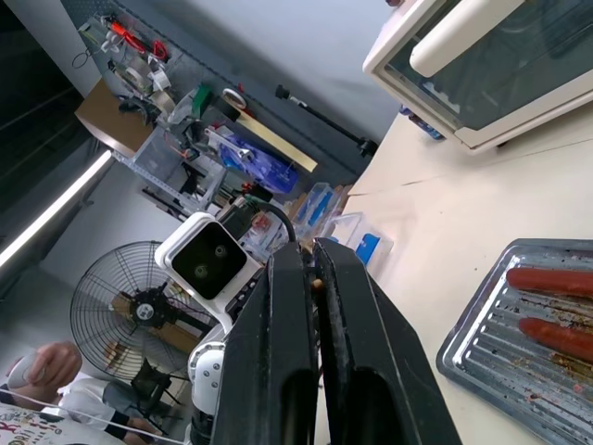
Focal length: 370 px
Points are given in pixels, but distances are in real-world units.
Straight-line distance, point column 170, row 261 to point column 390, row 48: 31.3 cm.
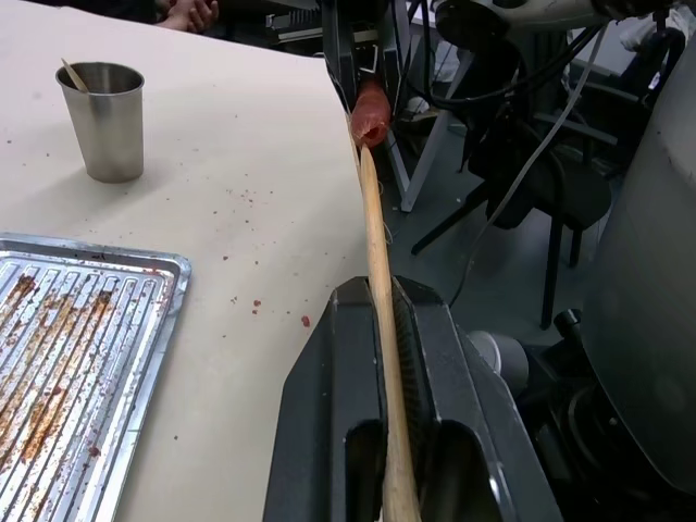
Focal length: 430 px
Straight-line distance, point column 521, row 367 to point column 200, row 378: 35.2 cm.
